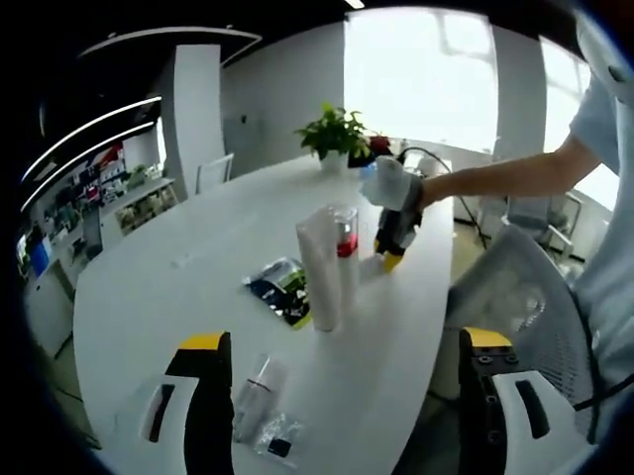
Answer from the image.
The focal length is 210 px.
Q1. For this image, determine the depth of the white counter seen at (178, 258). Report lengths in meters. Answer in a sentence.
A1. The distance between the lens and the white counter seen at (178, 258) is 0.438 m.

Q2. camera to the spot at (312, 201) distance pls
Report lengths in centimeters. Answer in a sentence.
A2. The spot at (312, 201) has a depth from the camera of 71.0 cm.

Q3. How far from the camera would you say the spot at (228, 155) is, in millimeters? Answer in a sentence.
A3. Seen from the camera, the spot at (228, 155) lies at a depth of 1163 mm.

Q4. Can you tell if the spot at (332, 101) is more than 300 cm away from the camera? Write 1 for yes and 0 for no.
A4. 0

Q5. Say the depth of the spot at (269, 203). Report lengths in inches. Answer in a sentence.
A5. From the lens, the spot at (269, 203) is about 28.1 in away.

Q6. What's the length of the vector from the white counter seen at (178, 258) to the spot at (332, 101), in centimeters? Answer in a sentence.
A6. The estimated distance from the spot at (332, 101) to the white counter seen at (178, 258) is 228.3 cm.

